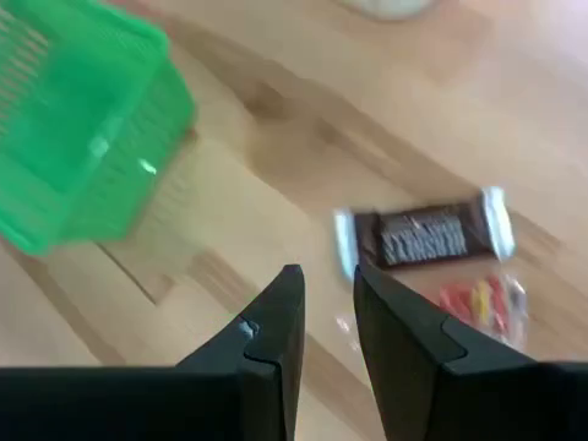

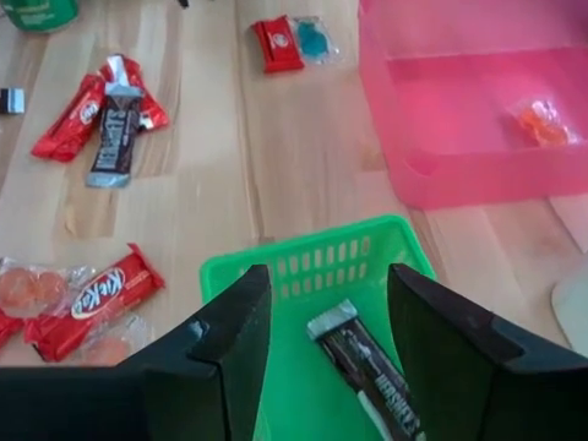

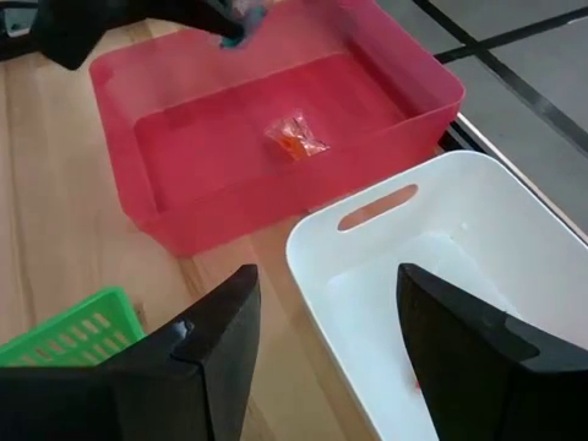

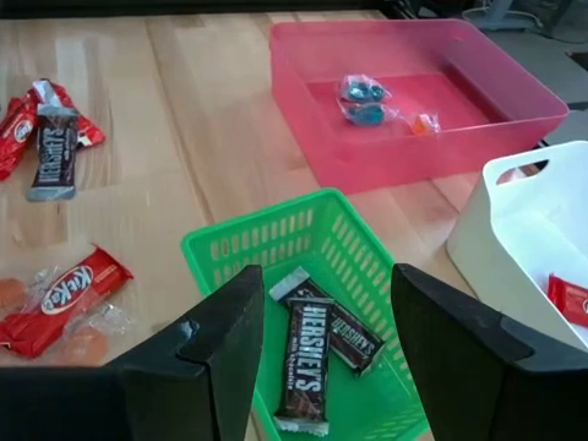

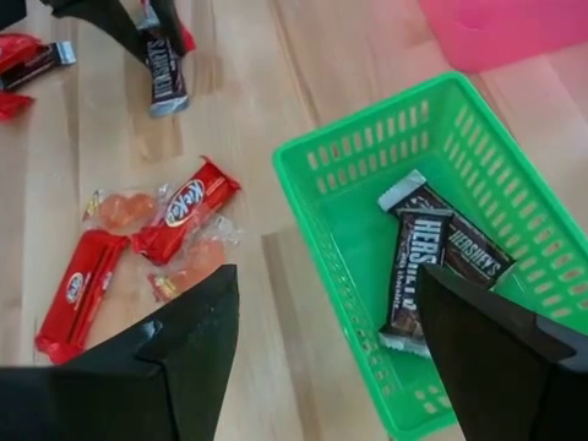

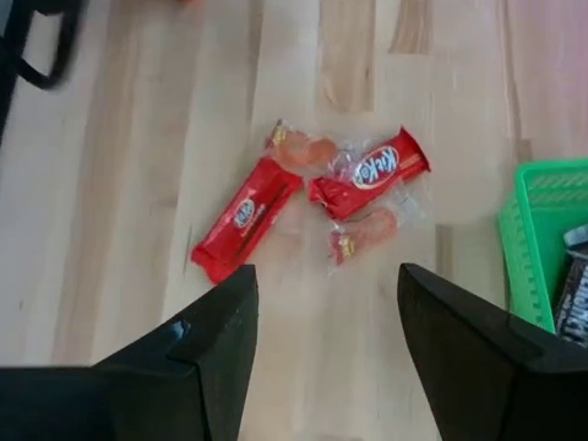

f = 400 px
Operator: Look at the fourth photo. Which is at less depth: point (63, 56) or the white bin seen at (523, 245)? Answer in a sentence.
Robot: Of the two, point (63, 56) and the white bin seen at (523, 245), the one nearest the camera is the white bin seen at (523, 245).
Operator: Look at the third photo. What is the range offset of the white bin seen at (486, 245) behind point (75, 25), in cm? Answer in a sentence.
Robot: Taking point (75, 25) as the reference, the white bin seen at (486, 245) is farther away by 5.9 centimetres.
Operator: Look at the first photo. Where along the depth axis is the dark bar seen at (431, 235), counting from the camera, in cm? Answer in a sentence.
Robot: The dark bar seen at (431, 235) has a depth from the camera of 17.5 centimetres.
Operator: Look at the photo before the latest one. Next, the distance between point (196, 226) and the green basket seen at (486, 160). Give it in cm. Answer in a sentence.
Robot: Measured in 3D, the distance from point (196, 226) to the green basket seen at (486, 160) is 17.8 centimetres.
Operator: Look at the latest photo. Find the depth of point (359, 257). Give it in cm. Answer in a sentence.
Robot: The depth at point (359, 257) is 26.4 centimetres.
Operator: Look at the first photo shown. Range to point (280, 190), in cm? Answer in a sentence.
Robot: Point (280, 190) sits 20.5 centimetres from the camera.
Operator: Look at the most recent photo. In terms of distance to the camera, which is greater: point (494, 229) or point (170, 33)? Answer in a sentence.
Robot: Of point (494, 229) and point (170, 33), the more remote from the camera is point (170, 33).
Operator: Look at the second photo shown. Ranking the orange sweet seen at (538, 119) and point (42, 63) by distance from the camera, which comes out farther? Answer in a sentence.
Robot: Of the orange sweet seen at (538, 119) and point (42, 63), the more remote from the camera is point (42, 63).
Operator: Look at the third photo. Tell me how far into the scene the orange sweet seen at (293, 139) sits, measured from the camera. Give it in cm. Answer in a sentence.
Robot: From the lens, the orange sweet seen at (293, 139) is about 34.0 centimetres away.
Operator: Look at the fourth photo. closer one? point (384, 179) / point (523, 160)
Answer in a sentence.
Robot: Comparing point (384, 179) and point (523, 160), the smaller distance from the camera belongs to point (523, 160).
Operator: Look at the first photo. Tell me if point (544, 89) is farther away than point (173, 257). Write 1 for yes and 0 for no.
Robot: 0
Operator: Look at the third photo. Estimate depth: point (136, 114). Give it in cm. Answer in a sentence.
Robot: From the lens, point (136, 114) is about 37.9 centimetres away.
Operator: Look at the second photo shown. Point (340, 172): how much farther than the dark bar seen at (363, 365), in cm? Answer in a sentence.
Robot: Measured from the camera, point (340, 172) sits behind the dark bar seen at (363, 365) by 8.6 centimetres.
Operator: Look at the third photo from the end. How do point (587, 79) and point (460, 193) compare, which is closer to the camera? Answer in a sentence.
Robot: For point (587, 79) versus point (460, 193), closer to the camera is point (460, 193).
